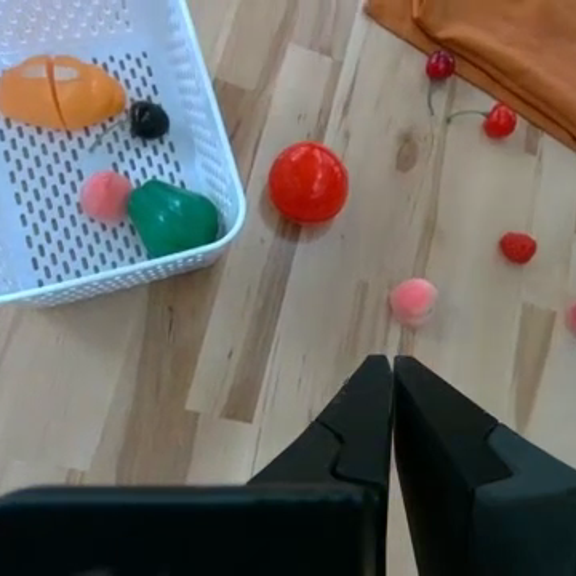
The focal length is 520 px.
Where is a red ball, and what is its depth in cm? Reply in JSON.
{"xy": [308, 181], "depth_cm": 33.9}
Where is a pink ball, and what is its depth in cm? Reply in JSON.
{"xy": [104, 192], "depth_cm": 31.5}
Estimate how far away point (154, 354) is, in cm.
33.2
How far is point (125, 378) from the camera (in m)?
0.325
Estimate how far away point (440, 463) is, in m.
0.069
